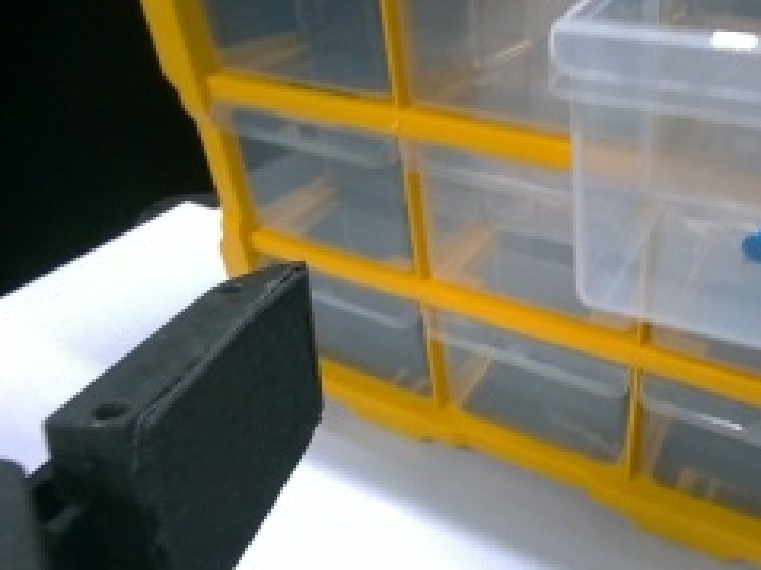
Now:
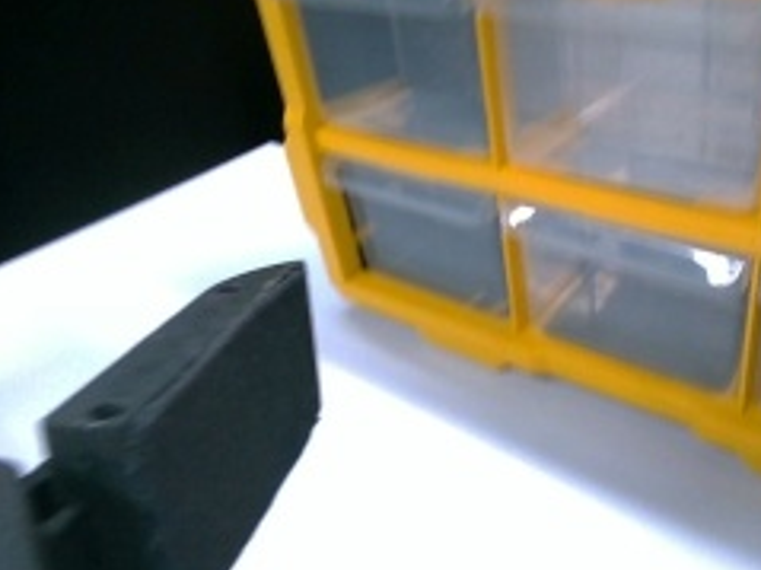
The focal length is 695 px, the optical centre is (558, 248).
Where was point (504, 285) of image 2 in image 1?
[426, 371]
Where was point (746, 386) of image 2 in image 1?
[631, 459]
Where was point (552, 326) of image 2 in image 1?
[468, 405]
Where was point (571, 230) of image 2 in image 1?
[483, 334]
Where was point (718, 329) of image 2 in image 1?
[606, 416]
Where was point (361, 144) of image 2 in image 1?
[294, 250]
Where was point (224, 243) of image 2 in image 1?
[149, 314]
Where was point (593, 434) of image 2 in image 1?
[505, 500]
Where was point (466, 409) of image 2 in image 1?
[393, 481]
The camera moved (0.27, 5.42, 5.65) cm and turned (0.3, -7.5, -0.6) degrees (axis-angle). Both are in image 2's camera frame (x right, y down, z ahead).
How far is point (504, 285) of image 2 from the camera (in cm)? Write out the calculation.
Same point in image 1: (426, 371)
Lens distortion: small
With the camera's turn undone = (426, 371) rotated by (-0.3, 7.5, 0.6) degrees = (517, 372)
Parallax in y = 372 - 285 = 87 px
Pixels from centre = 372 - 248 = 124 px
Depth = (focal length * move down - pixels from centre * move ahead) / parallax = (695 * 5.42 - 124 * 5.65) / 87 = (3766.9 - 700.6) / 87 = 3066.3 / 87 = 35.2 cm
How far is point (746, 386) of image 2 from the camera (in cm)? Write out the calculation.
Same point in image 1: (631, 459)
Lens distortion: small
With the camera's turn undone = (631, 459) rotated by (-0.3, 7.5, 0.6) degrees = (723, 469)
Parallax in y = 469 - 386 = 83 px
Pixels from centre = 469 - 248 = 221 px
Depth = (focal length * move down - pixels from centre * move ahead) / parallax = (695 * 5.42 - 221 * 5.65) / 83 = (3766.9 - 1248.65) / 83 = 2518.25 / 83 = 30.3 cm
